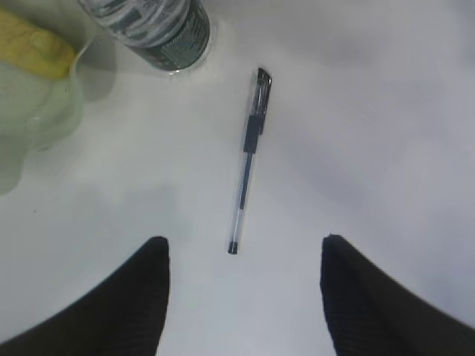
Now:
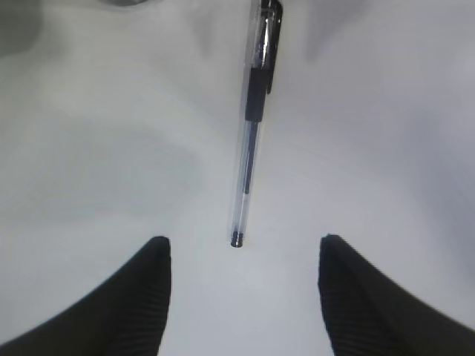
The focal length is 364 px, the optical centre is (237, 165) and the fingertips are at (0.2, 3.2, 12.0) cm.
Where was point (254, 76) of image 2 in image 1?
[251, 120]
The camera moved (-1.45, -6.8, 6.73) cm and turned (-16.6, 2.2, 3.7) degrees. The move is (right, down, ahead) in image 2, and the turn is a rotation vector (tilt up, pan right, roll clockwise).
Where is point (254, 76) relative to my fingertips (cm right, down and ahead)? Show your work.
Match in image 1: (251, 120)
Lens distortion: small
Corrected for the turn = (251, 120) rotated by (16.6, -2.2, -3.7) degrees = (231, 5)
Disparity in y = 5 - 76 = -71 px
Pixels from centre = 5 - 165 = -160 px
Depth = (focal length * move down - pixels from centre * move ahead) / disparity = (364 * (-6.8) - (-160) * 6.73) / (-71) = (-2475.2 - (-1076.8)) / (-71) = -1398.4 / (-71) = 19.7 cm
Right of the camera = (x - centre x) * depth / focal length = (254 - 237) * 19.7 / 364 = 0.9 cm
Down from the camera = (y - centre y) * depth / focal length = (76 - 165) * 19.7 / 364 = -4.8 cm
Offset = (right, down, depth) - fingertips = (0.9, -4.8, 19.7) - (0.2, 3.2, 12.0) = (0.7, -8.0, 7.7) cm
If I closed now, would that point be between the fingertips? no
